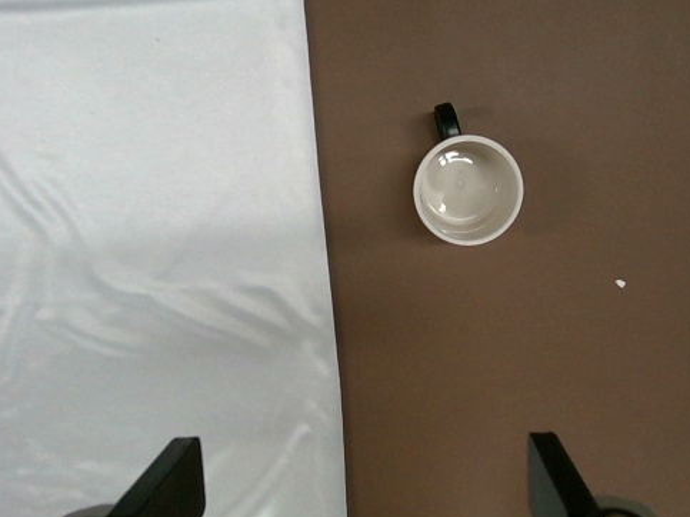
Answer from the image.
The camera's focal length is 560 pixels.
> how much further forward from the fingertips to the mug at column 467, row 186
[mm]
401 millimeters.
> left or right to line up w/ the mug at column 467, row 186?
Right.
